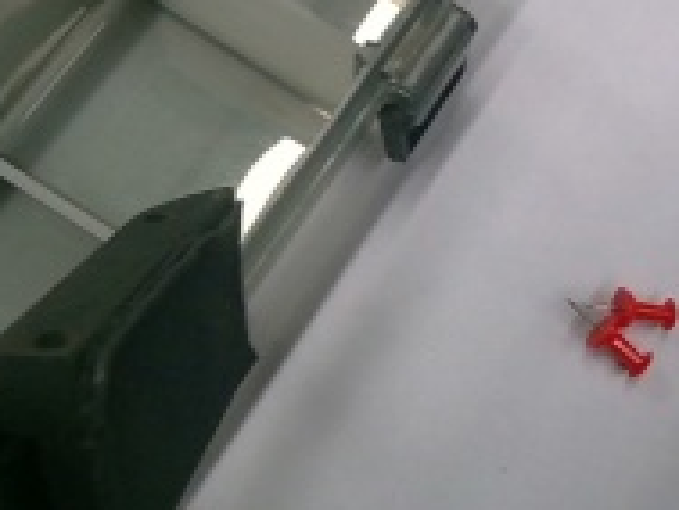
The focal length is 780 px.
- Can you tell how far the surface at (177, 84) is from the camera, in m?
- ~0.176 m
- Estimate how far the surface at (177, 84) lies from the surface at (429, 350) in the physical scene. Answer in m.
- ~0.080 m
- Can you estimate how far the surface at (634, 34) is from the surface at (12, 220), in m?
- ~0.145 m
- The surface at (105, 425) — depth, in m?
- ~0.069 m
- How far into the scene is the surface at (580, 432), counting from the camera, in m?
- ~0.165 m
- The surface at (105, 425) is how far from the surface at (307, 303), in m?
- ~0.102 m
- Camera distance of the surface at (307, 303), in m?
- ~0.170 m
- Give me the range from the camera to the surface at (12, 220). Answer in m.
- ~0.172 m
